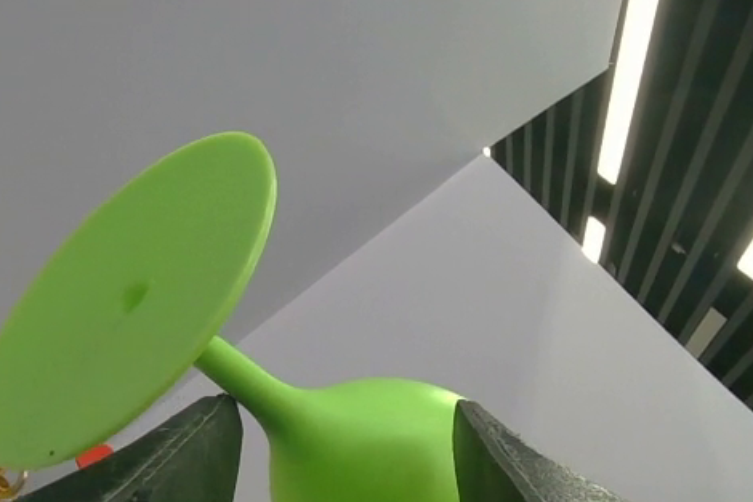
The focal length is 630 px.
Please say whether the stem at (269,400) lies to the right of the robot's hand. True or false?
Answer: false
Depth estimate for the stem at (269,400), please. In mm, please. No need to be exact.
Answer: 141 mm
